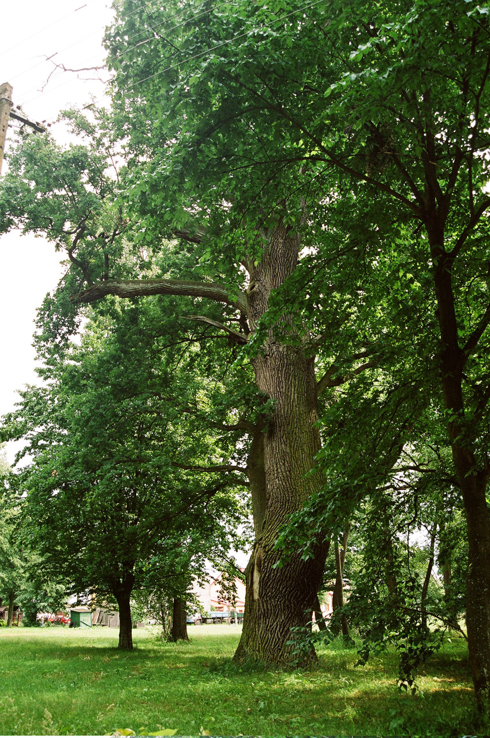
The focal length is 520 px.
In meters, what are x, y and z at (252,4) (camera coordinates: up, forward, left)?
(3.26, 4.68, -0.07)

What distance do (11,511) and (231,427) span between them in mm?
16933

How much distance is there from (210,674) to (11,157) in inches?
378

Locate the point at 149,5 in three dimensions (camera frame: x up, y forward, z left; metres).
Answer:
(3.62, 5.21, 0.95)

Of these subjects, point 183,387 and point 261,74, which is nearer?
point 261,74

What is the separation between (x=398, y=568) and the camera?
598 centimetres

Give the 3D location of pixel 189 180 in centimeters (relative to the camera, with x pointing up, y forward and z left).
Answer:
(174, 484, 52)

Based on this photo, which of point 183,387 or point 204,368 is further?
point 204,368

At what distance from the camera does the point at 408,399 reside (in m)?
5.66

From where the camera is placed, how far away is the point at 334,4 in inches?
157

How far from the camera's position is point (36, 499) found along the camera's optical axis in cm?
1120

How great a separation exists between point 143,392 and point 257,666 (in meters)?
5.56

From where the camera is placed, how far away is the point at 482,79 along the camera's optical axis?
413cm

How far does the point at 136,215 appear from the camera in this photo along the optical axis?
5.41 m

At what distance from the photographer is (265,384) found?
10336 mm

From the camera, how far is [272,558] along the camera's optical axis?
28.9 feet

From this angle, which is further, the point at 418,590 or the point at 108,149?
the point at 108,149

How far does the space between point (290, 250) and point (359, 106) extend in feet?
23.5

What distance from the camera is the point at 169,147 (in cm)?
797

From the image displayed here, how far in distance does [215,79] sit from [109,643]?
19.0m

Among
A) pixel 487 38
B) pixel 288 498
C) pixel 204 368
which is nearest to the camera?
pixel 487 38

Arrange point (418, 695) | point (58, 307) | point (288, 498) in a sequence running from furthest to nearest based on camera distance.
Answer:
point (58, 307) → point (288, 498) → point (418, 695)

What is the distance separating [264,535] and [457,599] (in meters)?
3.22
